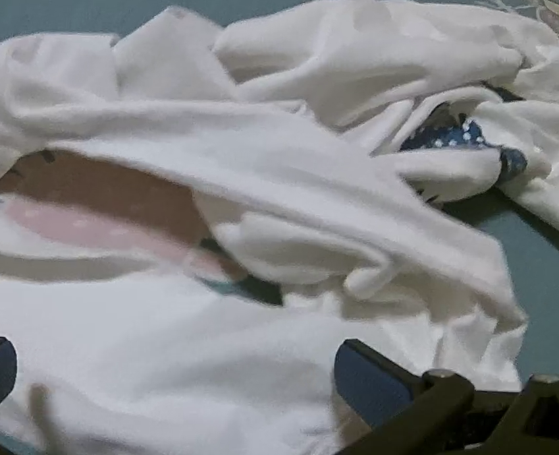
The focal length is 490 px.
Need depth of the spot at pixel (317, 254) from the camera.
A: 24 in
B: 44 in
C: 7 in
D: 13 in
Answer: C
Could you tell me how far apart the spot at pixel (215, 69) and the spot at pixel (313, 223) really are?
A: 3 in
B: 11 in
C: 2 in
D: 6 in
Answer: A
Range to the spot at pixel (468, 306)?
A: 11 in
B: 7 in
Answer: B
